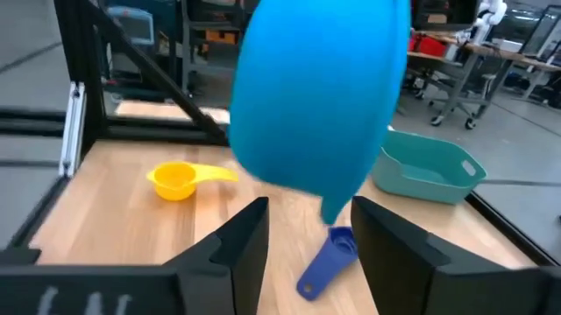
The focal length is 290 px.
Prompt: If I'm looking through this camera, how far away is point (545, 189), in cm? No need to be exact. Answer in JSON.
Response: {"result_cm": 262}

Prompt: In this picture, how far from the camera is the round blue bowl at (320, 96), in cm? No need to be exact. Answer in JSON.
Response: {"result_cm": 9}

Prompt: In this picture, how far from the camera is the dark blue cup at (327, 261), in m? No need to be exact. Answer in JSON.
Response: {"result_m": 0.35}

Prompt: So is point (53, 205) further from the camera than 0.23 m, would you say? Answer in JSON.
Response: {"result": true}

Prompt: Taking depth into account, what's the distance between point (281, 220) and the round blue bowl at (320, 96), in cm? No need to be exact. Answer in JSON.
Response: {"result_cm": 36}

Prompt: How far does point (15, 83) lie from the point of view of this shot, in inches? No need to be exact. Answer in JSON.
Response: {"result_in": 91}

